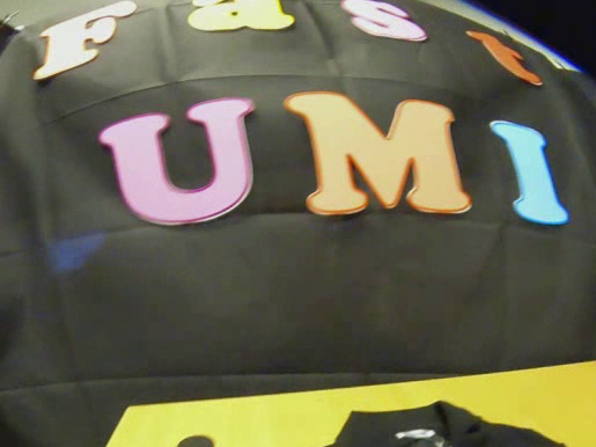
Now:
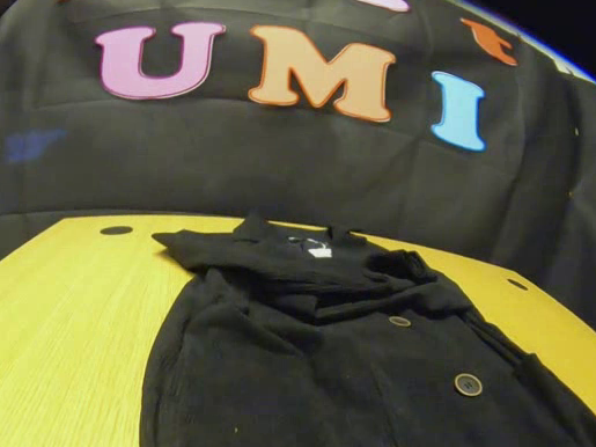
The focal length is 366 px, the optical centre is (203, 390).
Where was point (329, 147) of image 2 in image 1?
[412, 261]
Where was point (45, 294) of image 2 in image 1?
out of view
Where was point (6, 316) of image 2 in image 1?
out of view
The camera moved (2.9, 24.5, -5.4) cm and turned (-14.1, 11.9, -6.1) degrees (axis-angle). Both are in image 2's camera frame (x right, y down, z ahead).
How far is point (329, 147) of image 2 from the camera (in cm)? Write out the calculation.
Same point in image 1: (412, 261)
Lens distortion: too large to triangulate
Estimated depth ≈ 60.4 cm
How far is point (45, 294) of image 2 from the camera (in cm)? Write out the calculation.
Same point in image 1: out of view, so can't triangulate
Estimated depth ≈ 32.9 cm
